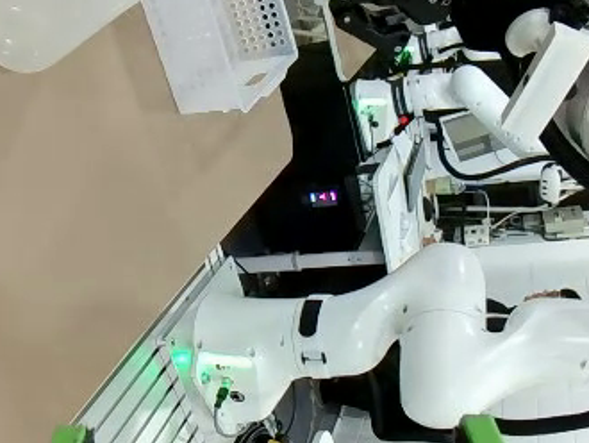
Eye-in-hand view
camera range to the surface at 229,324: 86.6 cm
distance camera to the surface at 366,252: 204.6 cm
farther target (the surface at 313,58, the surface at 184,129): The surface at 313,58
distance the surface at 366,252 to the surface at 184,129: 144.0 cm
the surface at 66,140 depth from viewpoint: 48.1 cm
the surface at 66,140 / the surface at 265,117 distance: 42.1 cm
